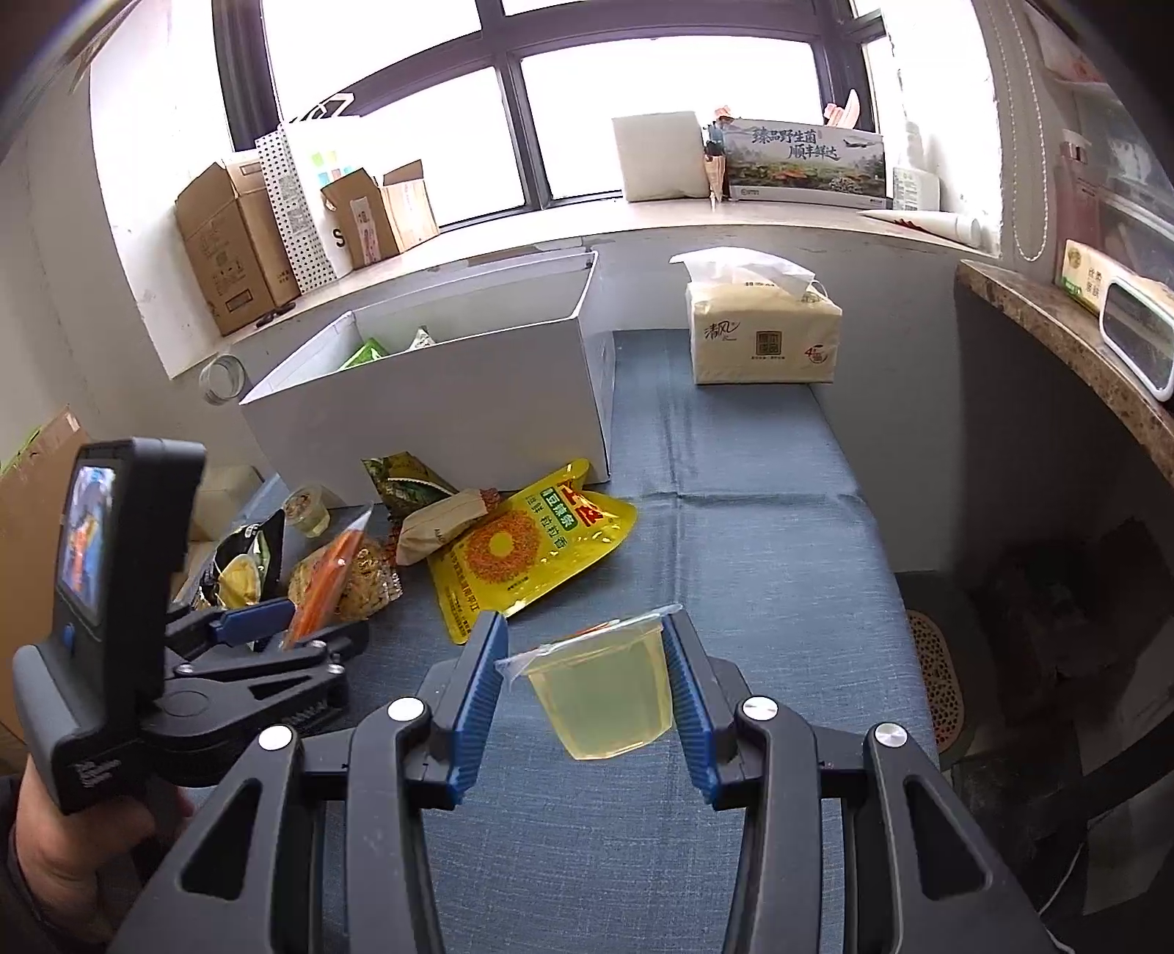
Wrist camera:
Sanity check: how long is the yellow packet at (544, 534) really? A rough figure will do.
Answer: 12 cm
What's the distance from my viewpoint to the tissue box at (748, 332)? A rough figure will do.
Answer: 34 cm
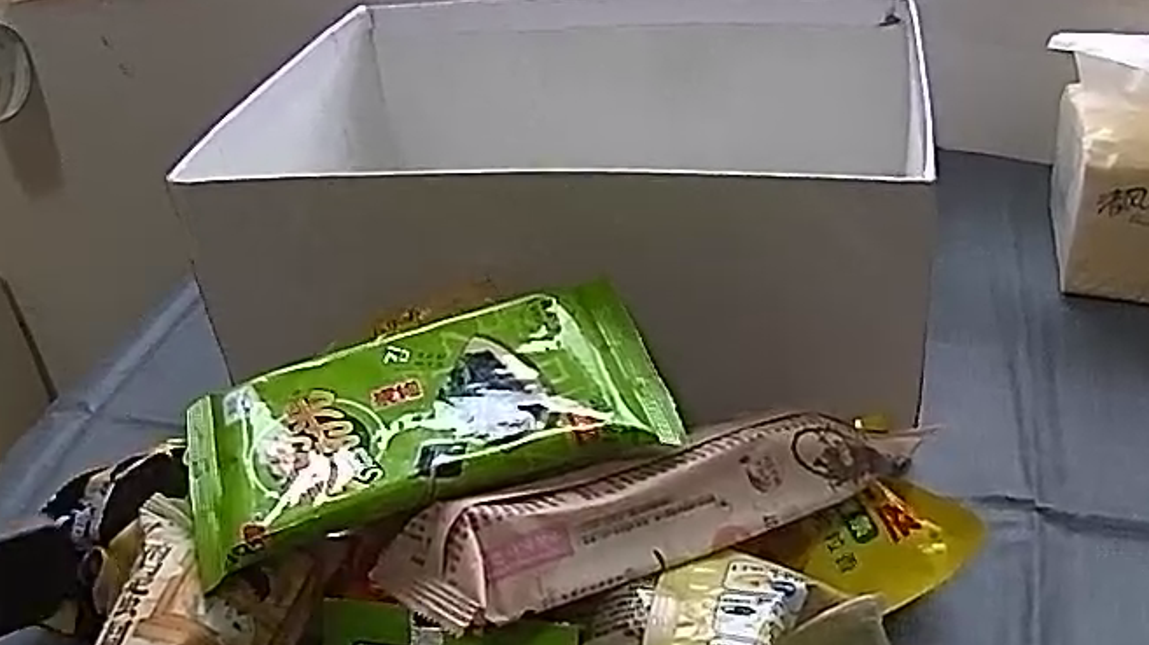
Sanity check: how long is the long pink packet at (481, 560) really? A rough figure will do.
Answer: 18 cm
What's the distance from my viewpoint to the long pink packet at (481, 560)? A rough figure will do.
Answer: 28 cm
